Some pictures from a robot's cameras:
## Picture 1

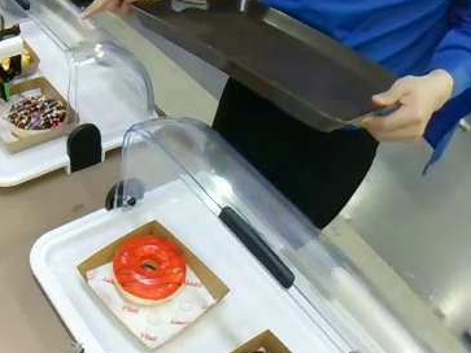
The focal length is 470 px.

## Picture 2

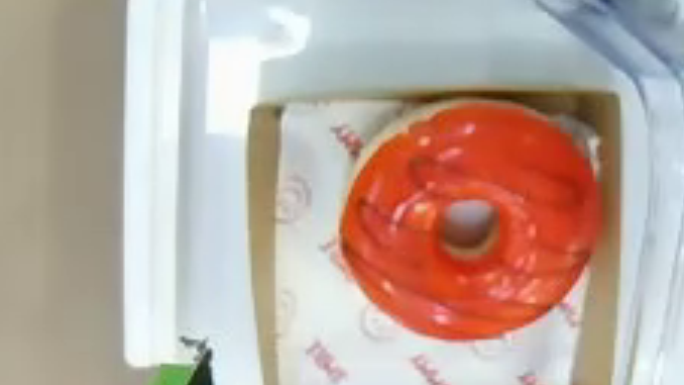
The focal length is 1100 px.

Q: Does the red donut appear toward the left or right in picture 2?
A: right
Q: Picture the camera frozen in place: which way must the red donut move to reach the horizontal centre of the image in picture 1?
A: right
